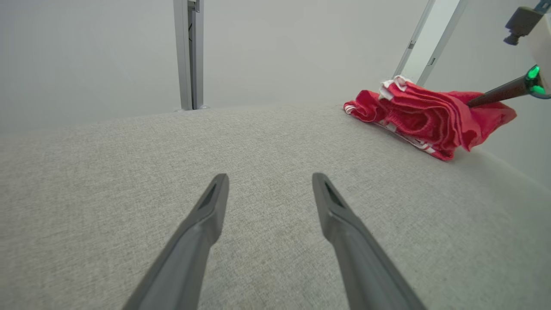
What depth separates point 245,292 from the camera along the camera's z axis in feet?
0.37

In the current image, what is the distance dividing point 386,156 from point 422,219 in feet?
0.33

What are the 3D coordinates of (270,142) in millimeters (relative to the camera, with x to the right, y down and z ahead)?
(-5, -9, 246)

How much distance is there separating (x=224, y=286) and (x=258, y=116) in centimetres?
23.3

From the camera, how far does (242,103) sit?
2.201 ft

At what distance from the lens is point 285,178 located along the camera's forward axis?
194 mm

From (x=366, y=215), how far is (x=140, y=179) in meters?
0.19

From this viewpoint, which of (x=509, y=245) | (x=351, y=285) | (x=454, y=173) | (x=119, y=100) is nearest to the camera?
(x=351, y=285)

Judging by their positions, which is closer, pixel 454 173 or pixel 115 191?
pixel 115 191

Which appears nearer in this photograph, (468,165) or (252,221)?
(252,221)

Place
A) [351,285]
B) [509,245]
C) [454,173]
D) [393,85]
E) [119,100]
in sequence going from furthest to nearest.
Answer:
[119,100]
[393,85]
[454,173]
[509,245]
[351,285]

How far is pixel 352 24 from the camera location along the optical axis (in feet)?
2.41

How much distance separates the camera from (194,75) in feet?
1.77

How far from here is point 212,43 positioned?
52.2 centimetres

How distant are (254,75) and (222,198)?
60.3 centimetres

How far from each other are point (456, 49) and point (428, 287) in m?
1.04

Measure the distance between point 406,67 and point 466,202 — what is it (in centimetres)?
98.6

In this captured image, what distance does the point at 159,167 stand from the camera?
0.18 m

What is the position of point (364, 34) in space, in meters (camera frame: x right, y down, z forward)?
(0.342, -0.437, 0.793)

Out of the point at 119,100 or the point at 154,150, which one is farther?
the point at 119,100

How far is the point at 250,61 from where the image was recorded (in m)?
0.61

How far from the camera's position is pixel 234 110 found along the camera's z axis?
13.06 inches

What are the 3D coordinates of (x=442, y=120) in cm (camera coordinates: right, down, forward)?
(22.1, -3.9, 27.4)
